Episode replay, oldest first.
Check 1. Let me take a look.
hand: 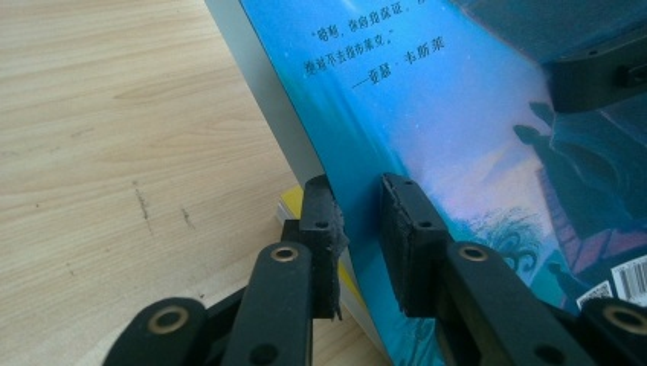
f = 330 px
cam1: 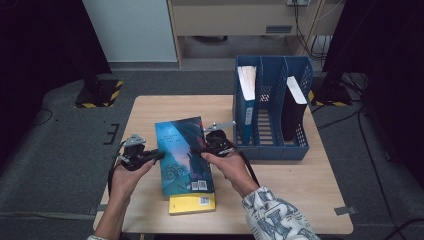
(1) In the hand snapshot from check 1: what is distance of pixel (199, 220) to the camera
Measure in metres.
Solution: 0.206 metres
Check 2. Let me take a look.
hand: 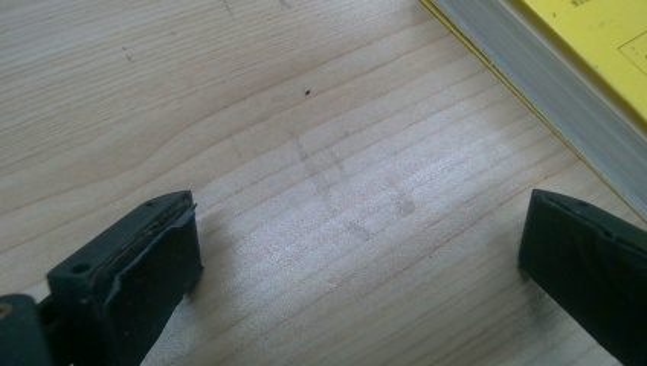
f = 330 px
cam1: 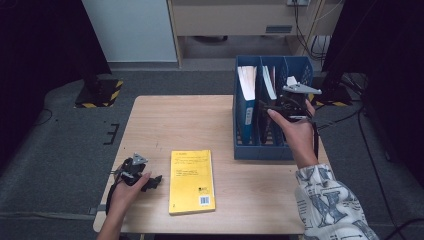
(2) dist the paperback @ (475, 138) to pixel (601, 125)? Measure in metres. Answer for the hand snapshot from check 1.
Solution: 0.068 metres
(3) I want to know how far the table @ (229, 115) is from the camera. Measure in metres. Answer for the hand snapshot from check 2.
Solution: 0.116 metres
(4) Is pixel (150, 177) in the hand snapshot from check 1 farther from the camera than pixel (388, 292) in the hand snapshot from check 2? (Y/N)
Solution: Y
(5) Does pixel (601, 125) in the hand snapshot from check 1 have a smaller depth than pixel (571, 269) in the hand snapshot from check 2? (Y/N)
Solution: N
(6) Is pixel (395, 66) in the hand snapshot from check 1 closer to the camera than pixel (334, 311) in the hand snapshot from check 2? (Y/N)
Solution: N
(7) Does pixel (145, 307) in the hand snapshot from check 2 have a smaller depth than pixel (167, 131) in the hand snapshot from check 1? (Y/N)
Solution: Y
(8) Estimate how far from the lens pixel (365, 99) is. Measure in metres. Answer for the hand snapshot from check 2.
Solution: 0.117 metres
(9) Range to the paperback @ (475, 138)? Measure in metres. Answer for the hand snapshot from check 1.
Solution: 0.125 metres
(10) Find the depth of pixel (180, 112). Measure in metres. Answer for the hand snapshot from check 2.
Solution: 0.116 metres
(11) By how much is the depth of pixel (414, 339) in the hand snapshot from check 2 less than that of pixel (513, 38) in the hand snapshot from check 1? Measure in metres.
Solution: 0.042 metres
